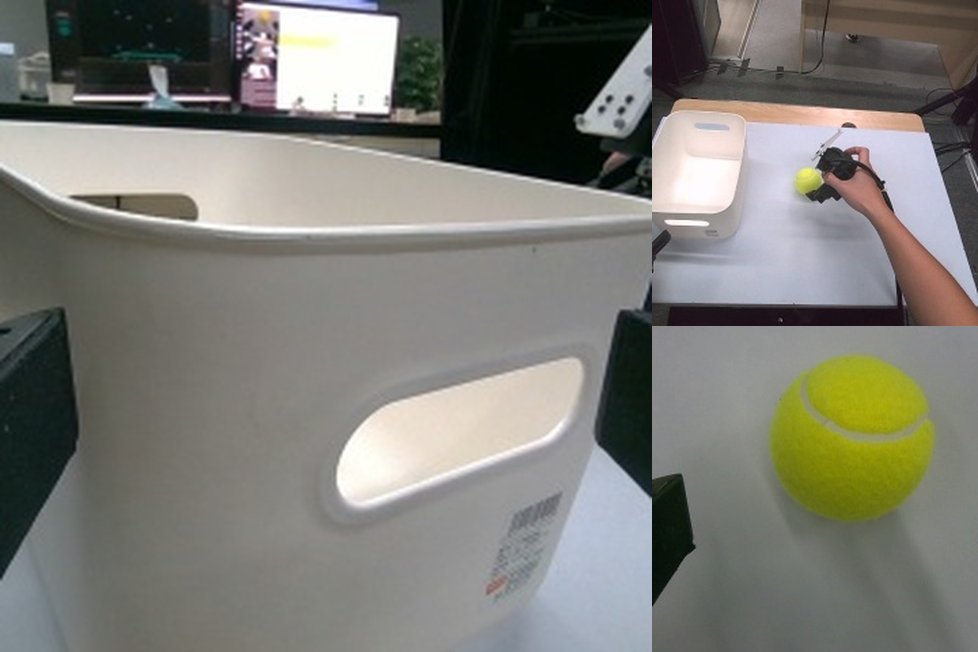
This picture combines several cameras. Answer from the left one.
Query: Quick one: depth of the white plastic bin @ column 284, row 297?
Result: 10.4 centimeters.
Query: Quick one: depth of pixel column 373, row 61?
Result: 222.6 centimeters.
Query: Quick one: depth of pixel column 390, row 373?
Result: 12.5 centimeters.
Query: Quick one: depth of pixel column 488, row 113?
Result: 146.2 centimeters.
